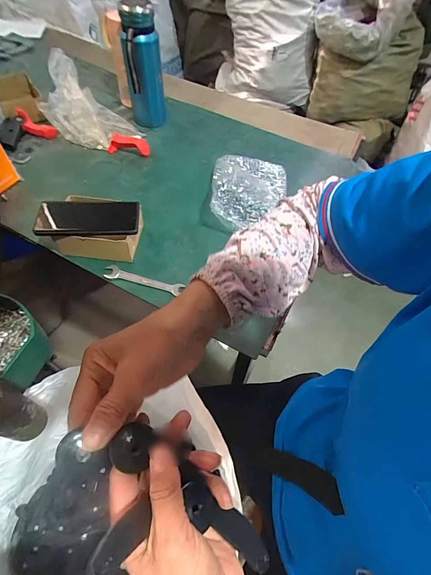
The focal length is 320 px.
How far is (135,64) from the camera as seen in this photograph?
620mm

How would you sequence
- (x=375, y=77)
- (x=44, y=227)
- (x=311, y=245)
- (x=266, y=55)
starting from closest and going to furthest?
1. (x=311, y=245)
2. (x=44, y=227)
3. (x=375, y=77)
4. (x=266, y=55)

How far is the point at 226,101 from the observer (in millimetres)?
911

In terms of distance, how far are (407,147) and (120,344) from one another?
3.957ft

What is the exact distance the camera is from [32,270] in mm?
1110

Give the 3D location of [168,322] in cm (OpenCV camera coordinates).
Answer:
(-3.6, 2.8, 24.3)

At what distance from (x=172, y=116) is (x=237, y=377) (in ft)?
2.13

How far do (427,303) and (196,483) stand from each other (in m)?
0.23

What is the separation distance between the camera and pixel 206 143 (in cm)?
81.0

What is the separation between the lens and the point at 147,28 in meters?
0.56

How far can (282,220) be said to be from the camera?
322 mm

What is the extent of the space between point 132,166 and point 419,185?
593 mm

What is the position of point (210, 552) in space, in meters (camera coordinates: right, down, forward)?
(-0.003, 0.174, 0.200)

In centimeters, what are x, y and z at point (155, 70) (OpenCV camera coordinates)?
(-12.0, -43.2, 65.6)

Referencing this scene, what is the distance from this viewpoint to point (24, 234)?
1.795 ft

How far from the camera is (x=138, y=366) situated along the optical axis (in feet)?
0.73

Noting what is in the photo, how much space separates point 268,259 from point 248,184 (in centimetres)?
44.2

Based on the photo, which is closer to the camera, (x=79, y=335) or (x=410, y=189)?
(x=410, y=189)

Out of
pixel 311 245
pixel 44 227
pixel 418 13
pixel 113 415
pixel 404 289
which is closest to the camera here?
pixel 113 415

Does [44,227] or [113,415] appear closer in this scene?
[113,415]

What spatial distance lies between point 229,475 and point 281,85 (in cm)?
172.8

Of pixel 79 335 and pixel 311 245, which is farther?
pixel 79 335

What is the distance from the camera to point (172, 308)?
0.25 metres
